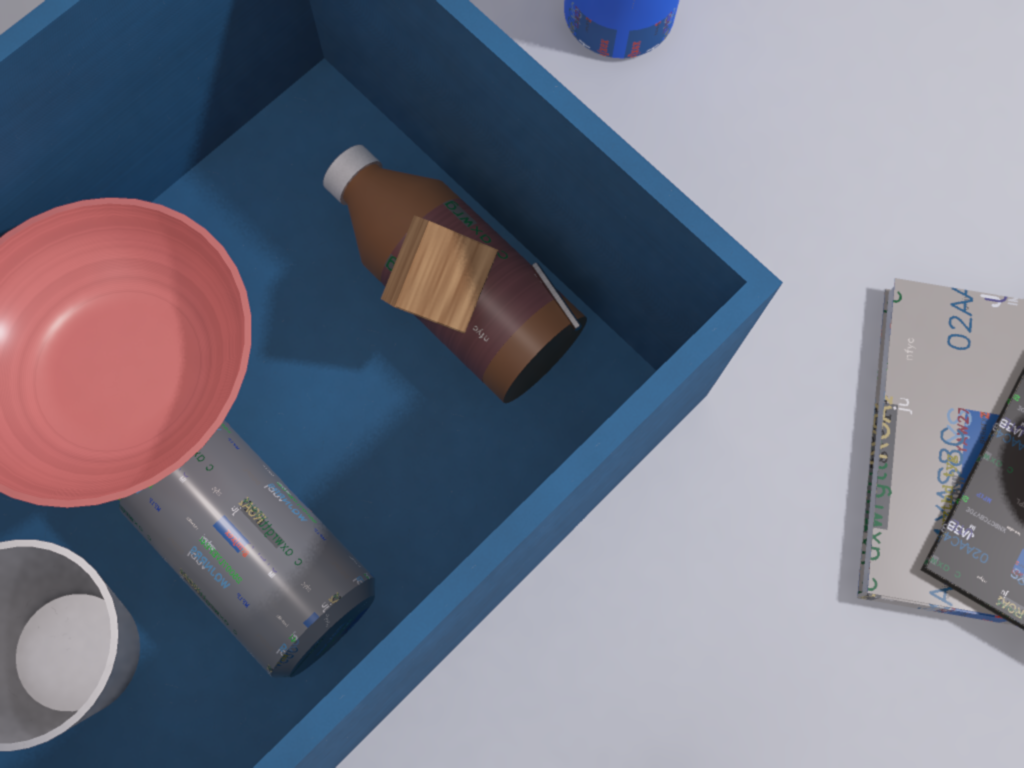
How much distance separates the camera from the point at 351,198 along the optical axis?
60.5 cm

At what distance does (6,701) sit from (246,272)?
0.24 meters

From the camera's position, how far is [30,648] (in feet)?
1.89

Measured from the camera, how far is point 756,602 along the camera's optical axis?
1.950 feet

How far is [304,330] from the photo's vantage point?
62.7cm

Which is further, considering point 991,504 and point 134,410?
point 991,504

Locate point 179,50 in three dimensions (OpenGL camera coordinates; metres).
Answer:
(-0.160, 0.161, -0.565)

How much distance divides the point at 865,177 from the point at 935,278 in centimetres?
6.9

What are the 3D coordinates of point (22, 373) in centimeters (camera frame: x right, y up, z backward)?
(-23.1, 0.5, -55.2)

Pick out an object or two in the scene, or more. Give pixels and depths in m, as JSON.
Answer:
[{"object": "bottle", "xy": [511, 293], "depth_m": 0.571}, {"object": "block", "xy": [439, 274], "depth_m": 0.547}]

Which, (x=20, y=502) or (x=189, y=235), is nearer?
(x=189, y=235)

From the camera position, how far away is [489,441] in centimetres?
61.2

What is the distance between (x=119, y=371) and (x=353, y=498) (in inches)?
5.20

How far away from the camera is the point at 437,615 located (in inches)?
16.65

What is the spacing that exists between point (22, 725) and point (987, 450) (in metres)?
0.48

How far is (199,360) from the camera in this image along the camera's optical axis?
21.69 inches

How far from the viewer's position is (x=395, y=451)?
24.00 inches

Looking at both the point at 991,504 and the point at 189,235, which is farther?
the point at 991,504
